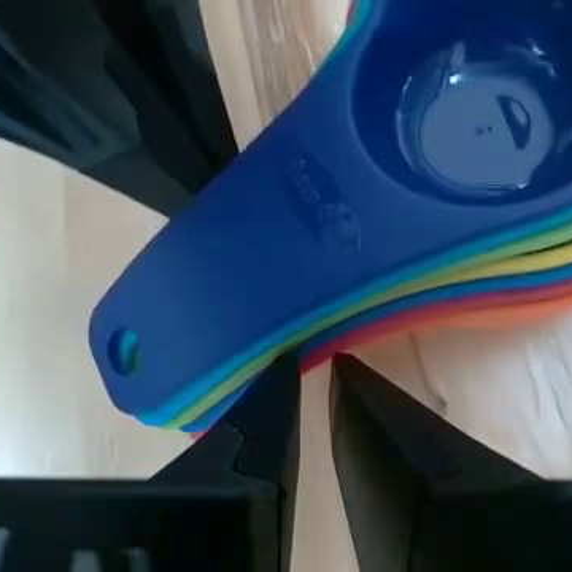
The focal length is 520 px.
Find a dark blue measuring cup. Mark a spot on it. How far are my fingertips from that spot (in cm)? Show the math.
Where the fingertips would meet: at (319, 379), depth ≈ 10.9 cm
Dark blue measuring cup: at (455, 140), depth ≈ 10.5 cm
Forward = object depth - fingertip depth = 10.5 - 10.9 = -0.4 cm
Right of the fingertips ≈ 2.7 cm
Down from the fingertips ≈ -4.9 cm
Straight-line distance = √(forward² + right² + down²) = √((-0.4)² + 2.7² + (-4.9)²) = 5.6 cm
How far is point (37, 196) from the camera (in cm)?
21.7
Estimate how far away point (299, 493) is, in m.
0.157
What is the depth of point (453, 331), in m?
0.153
